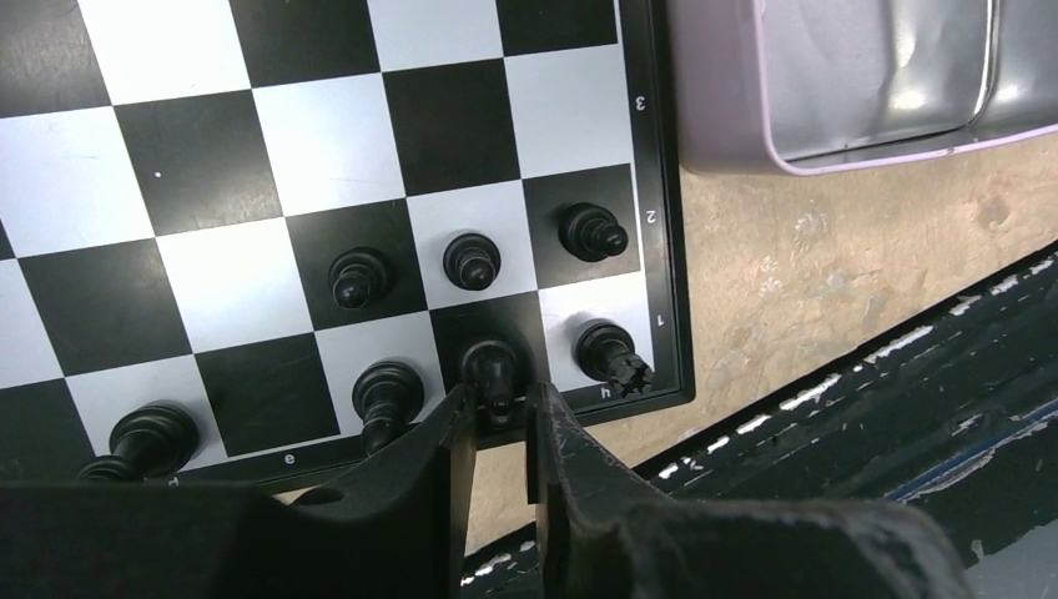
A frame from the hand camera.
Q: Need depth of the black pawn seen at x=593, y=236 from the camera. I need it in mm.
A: 146 mm.
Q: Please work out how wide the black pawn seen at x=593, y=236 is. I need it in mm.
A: 19 mm.
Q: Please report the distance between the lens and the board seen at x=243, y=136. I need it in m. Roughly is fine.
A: 0.13 m.
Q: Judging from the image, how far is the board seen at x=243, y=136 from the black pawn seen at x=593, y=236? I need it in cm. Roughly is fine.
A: 9 cm.
